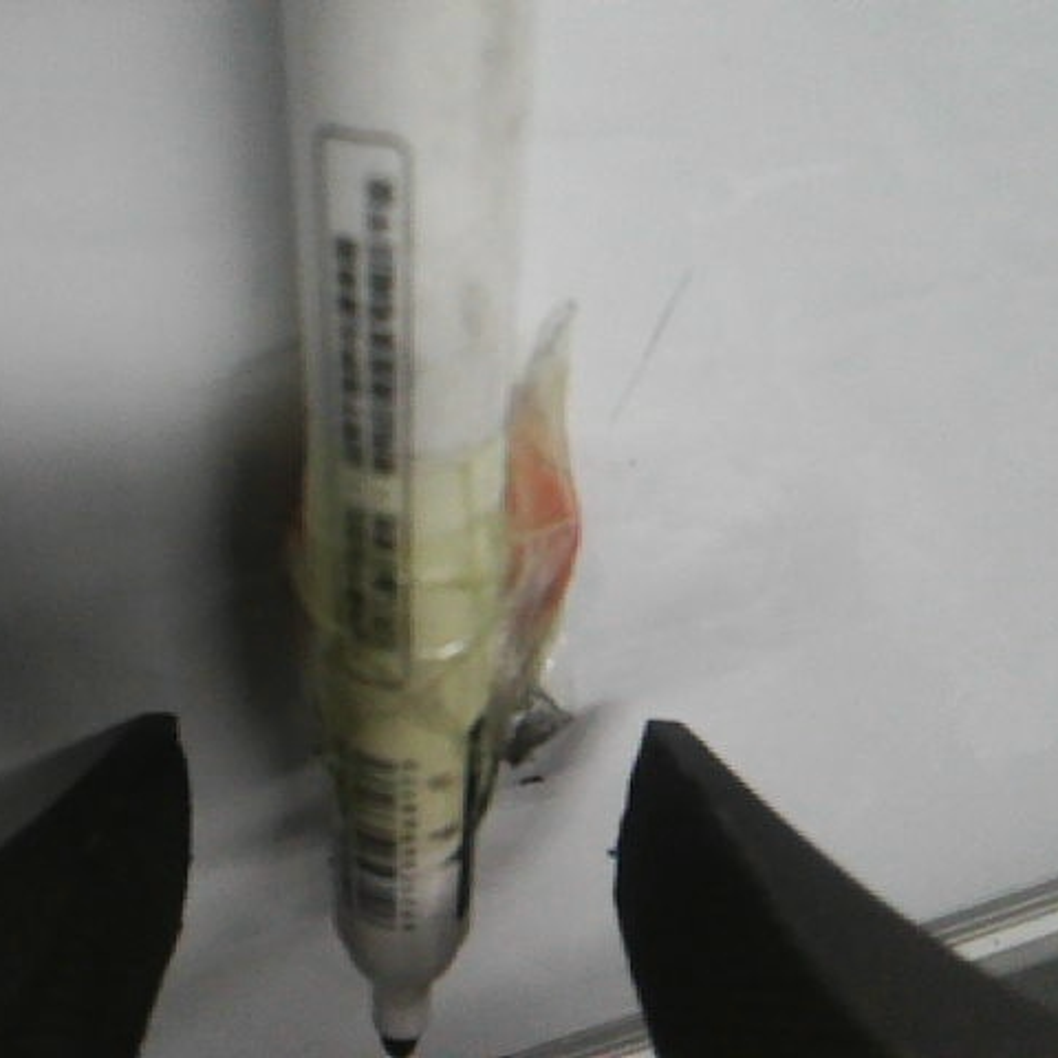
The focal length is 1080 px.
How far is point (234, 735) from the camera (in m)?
0.12
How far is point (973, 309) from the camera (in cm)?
11.2
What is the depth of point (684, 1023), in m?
0.09
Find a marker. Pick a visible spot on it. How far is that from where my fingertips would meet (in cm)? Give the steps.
Where the fingertips would meet: pixel (407, 793), depth ~ 11.6 cm
Marker: pixel (406, 93), depth ~ 6.3 cm
Forward = object depth - fingertip depth = 6.3 - 11.6 = -5.3 cm
Right of the fingertips ~ 0.0 cm
Down from the fingertips ~ -5.6 cm
Straight-line distance = sqrt(forward**2 + right**2 + down**2) = sqrt((-5.3)**2 + 0.0**2 + (-5.6)**2) = 7.7 cm
